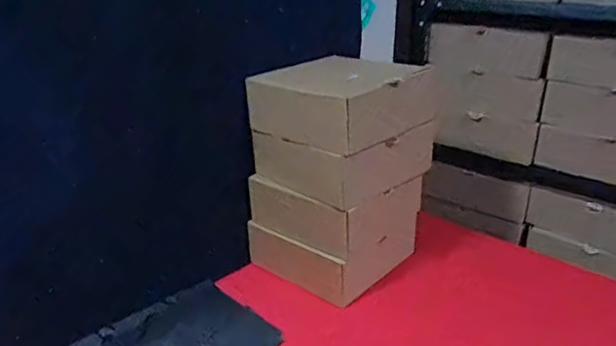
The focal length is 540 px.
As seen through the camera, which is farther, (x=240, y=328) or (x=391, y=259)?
(x=391, y=259)

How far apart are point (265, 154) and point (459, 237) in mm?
548

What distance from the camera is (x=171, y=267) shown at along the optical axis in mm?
1107

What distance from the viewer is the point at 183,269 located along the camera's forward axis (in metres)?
1.154

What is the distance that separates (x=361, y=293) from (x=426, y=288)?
13.2cm

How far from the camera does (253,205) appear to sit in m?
1.137

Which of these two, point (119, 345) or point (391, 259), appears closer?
point (119, 345)

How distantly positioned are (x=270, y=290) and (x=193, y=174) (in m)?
0.290

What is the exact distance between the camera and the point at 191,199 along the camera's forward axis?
1139 mm

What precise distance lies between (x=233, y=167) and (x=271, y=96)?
0.214 meters

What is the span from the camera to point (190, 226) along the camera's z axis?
1.154 m

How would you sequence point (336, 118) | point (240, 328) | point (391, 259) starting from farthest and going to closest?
point (391, 259)
point (240, 328)
point (336, 118)

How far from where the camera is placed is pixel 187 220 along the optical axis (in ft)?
3.772

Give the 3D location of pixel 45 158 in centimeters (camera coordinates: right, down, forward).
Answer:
(-45.1, -2.5, 93.3)

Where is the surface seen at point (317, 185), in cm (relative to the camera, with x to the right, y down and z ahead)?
(1.7, 2.4, 100.0)

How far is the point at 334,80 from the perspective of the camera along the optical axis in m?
1.080

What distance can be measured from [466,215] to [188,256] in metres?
0.794

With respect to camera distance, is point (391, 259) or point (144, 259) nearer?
point (144, 259)

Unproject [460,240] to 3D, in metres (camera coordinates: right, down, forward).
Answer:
(0.371, 0.163, 1.315)

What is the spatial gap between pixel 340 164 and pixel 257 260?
12.33 inches

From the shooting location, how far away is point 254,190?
112.3cm

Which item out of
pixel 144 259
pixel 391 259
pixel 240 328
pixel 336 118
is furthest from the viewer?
pixel 391 259

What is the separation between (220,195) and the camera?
1.141 meters
